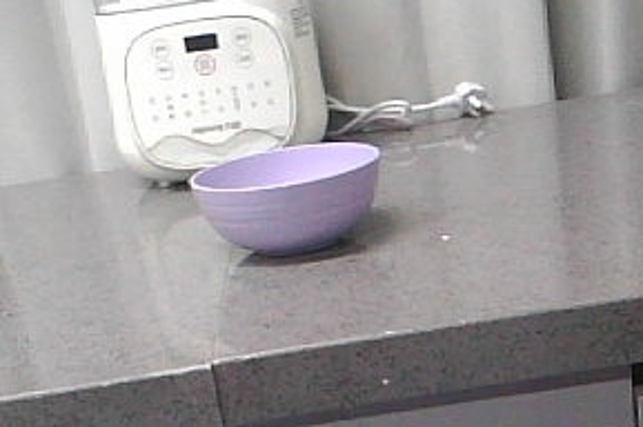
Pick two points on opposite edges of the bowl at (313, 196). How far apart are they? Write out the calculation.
Physical size ≈ 11.6 cm
Edge pixels: (203, 213), (374, 188)
Size in pixels = √((374 − 203)² + (213 − 188)²) = 173 px
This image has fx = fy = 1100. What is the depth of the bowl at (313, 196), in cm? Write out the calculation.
Distance from the camera = focal length × physical size / size in pixels = 1100 × 11.6 / 173 = 73.8 cm
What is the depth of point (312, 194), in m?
0.71
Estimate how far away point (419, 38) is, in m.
1.19
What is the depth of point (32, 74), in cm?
117.1
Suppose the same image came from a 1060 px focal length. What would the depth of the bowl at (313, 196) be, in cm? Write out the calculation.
Distance from the camera = focal length × physical size / size in pixels = 1060 × 11.6 / 173 = 71.1 cm
